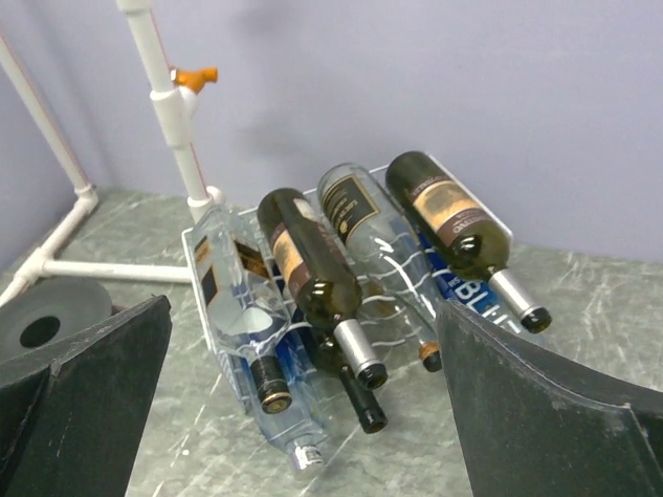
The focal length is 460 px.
- Tell me the gap between the fingertips and the wine bottle at (373, 228). Use cm.
- 39.1 centimeters
- How far away from the fingertips is the brown label at (348, 204)? Use cm.
- 41.6 centimeters
